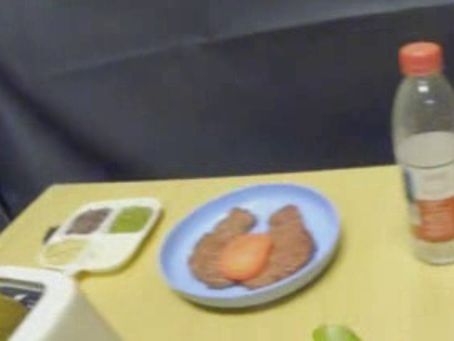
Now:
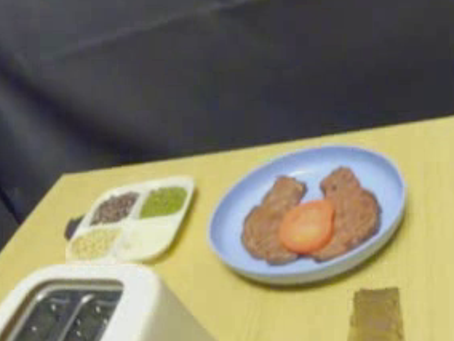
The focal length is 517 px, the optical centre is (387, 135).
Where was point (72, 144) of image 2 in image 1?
[66, 156]
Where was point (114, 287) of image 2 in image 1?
[39, 291]
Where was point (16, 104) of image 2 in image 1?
[17, 115]
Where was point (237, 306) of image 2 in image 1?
[171, 321]
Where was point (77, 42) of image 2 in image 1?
[74, 63]
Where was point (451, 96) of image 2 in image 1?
hidden
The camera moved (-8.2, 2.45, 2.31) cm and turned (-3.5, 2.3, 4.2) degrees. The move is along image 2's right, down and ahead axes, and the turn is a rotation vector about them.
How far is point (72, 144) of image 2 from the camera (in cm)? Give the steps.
Match in image 1: (66, 156)
Lens distortion: too large to triangulate
Depth ≈ 80.8 cm
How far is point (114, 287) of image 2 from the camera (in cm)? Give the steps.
Match in image 1: (39, 291)
Lens distortion: too large to triangulate
Depth ≈ 24.1 cm
